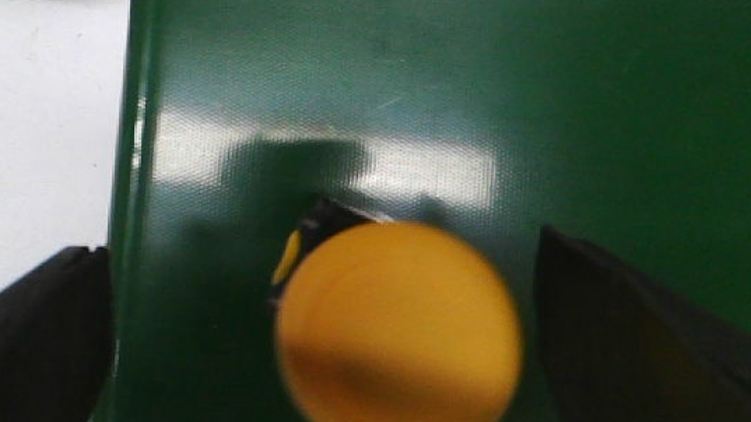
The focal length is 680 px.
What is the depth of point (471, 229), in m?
0.183
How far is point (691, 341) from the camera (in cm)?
7.8
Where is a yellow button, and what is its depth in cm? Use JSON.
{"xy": [399, 334], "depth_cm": 11.9}
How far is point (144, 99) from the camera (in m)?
0.185
